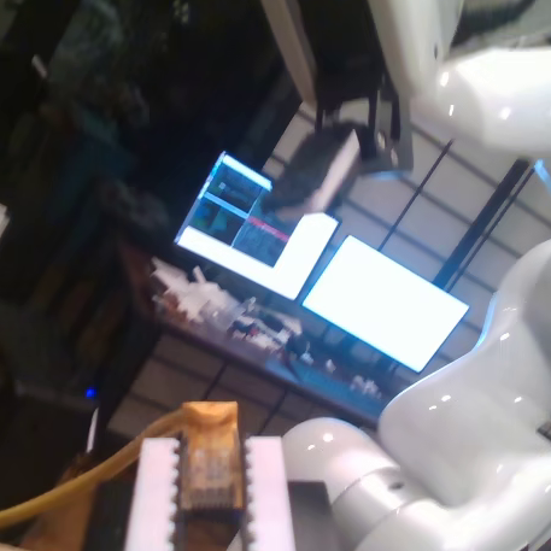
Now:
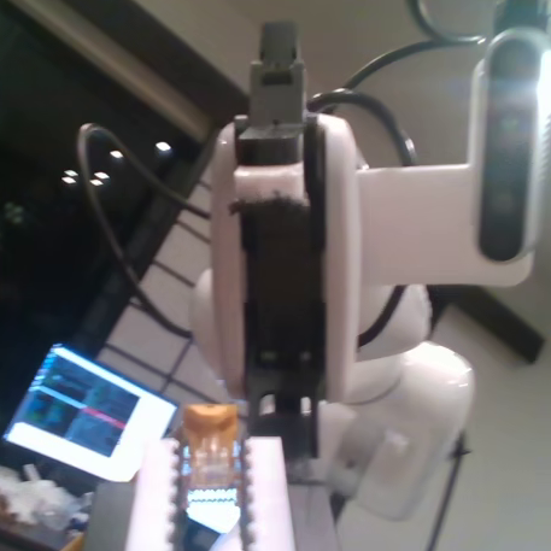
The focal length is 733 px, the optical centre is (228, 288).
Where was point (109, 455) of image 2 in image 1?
[271, 265]
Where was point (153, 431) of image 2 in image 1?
[316, 244]
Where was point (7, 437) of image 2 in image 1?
[178, 241]
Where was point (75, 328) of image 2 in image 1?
[241, 137]
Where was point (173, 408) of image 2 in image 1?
[335, 223]
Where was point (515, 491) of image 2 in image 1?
out of view
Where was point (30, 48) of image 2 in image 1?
out of view
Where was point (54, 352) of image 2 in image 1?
[221, 160]
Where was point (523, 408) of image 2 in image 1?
out of view
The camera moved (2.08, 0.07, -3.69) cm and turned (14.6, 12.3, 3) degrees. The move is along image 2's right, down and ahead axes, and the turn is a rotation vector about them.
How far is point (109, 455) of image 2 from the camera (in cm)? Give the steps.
Match in image 1: (271, 265)
Lens distortion: small
Without the rotation = (271, 265) rotated by (-14.6, -12.3, -3) degrees = (115, 458)
Disparity in x = 115 - 109 = 6 px, too small to triangulate
Estimated depth ~ 215.3 cm
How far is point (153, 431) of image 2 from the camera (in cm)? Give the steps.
Match in image 1: (316, 244)
Lens distortion: small
Without the rotation = (316, 244) rotated by (-14.6, -12.3, -3) degrees = (160, 433)
Disparity in x = 160 - 153 = 7 px, too small to triangulate
Estimated depth ~ 223.1 cm
